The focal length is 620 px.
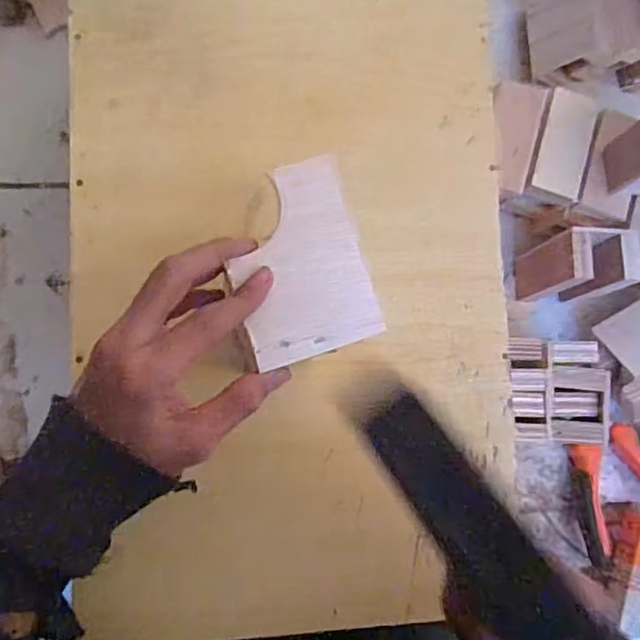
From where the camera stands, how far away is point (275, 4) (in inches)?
17.47

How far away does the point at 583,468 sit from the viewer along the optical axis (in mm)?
558

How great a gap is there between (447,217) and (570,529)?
0.318 metres

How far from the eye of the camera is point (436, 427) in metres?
0.436

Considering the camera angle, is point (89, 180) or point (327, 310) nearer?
point (327, 310)

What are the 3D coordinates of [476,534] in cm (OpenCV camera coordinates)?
(10.4, 14.4, 41.0)

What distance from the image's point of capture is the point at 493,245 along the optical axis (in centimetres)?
45.3

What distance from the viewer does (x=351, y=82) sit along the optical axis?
1.491ft

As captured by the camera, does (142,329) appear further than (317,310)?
No

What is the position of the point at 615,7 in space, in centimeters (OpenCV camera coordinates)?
(26.1, -27.6, 56.5)

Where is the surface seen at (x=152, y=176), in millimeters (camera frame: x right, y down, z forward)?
(-114, -97, 416)

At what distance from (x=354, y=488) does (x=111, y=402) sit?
19.1 cm

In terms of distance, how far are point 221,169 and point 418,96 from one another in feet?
0.514

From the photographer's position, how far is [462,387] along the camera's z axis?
1.452ft

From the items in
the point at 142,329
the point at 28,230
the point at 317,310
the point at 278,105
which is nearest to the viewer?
the point at 142,329

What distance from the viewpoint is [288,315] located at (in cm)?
32.3

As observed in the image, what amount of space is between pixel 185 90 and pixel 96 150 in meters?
0.075

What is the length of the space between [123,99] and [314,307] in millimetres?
215

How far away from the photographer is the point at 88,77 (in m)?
0.415

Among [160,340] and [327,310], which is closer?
[160,340]

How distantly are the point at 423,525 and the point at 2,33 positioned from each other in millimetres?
534

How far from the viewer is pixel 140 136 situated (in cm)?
41.8

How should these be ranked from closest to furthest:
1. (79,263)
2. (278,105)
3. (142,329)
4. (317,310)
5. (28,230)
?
(142,329), (317,310), (79,263), (278,105), (28,230)
